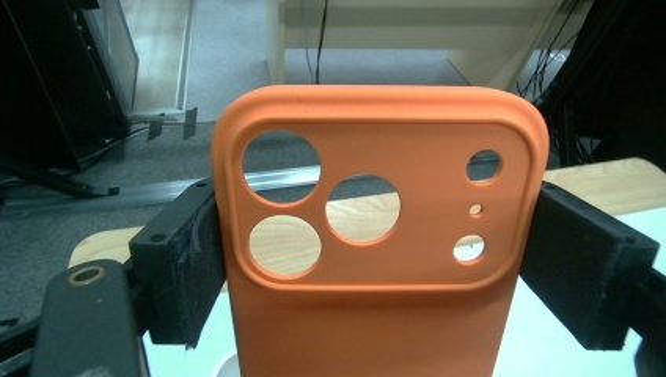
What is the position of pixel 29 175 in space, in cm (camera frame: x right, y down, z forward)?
(-89.8, -4.0, 99.9)

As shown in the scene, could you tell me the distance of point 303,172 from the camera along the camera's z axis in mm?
1309

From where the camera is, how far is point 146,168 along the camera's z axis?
125.8 centimetres

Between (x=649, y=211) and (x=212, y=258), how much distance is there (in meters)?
0.564

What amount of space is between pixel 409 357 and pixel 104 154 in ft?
4.894

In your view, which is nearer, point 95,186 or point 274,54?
point 95,186

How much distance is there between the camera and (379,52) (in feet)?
7.099

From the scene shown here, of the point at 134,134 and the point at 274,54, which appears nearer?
the point at 134,134

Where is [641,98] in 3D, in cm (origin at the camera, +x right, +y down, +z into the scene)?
(103.9, -30.5, 114.0)

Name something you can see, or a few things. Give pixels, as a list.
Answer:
- orange phone case [377, 242]

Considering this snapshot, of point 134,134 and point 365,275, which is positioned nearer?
point 365,275

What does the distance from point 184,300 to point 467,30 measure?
1673 mm

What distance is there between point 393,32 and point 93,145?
1257 millimetres

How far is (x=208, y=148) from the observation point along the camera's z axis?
1.369 metres

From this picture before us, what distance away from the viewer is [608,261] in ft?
0.211

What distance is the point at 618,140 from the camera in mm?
1242

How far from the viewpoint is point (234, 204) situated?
77 mm

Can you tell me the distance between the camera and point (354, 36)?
1.400 metres
